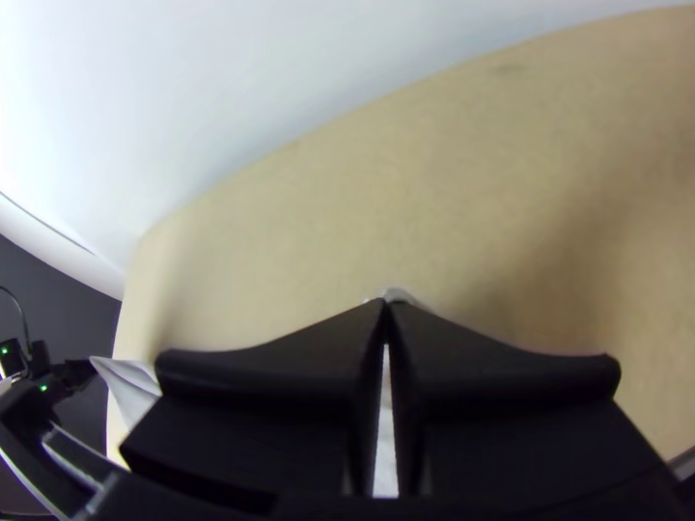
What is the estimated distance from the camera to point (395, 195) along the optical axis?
11.76 inches

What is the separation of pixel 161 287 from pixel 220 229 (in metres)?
0.200

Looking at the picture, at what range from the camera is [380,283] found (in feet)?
0.893

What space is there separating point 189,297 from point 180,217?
231 millimetres

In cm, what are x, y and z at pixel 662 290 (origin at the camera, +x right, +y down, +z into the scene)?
(19.4, 2.8, 13.6)

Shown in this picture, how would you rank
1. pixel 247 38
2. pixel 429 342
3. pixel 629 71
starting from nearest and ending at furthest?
1. pixel 429 342
2. pixel 629 71
3. pixel 247 38

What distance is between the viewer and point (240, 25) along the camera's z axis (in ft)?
1.010

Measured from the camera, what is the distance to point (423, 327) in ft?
0.239

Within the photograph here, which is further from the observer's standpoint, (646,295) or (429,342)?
(646,295)

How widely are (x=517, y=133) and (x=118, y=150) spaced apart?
0.633m

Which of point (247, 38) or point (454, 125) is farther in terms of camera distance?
point (247, 38)

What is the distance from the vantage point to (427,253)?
25.6 cm

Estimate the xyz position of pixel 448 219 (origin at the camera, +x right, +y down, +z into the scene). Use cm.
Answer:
(8.0, -3.2, 25.6)

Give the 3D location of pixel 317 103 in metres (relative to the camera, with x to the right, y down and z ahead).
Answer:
(-0.046, -0.213, 0.418)

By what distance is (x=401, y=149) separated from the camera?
0.318 meters

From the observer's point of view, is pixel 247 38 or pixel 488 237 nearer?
pixel 488 237

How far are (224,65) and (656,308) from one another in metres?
0.508

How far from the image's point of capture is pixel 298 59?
355 millimetres

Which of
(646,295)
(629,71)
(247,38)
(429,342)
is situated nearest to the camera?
(429,342)

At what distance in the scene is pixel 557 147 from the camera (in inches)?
8.45

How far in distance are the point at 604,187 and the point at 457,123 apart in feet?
0.510

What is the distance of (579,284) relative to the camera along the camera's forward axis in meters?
0.177

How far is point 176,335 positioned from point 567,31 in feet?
2.155
